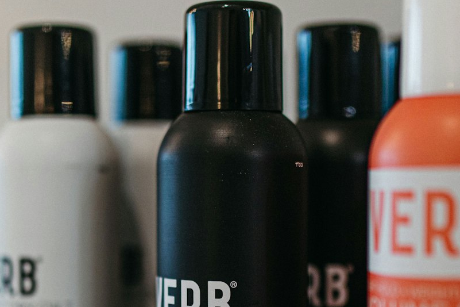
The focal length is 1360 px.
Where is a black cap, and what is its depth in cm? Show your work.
Pixel: (234, 57)
Endpoints: (234, 2), (234, 108)
Apparent size = 108 − 2 = 106 px
Physical size ≈ 3.8 cm
Depth = focal length × physical size ÷ apparent size = 1360 × 3.8 ÷ 106 = 48.8 cm
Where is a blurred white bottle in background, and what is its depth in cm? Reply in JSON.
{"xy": [139, 240], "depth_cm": 58.8}
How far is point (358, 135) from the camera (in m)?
0.53
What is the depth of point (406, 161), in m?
0.44
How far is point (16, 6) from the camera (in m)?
0.73
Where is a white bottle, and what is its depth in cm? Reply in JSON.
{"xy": [54, 298], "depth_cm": 55.1}
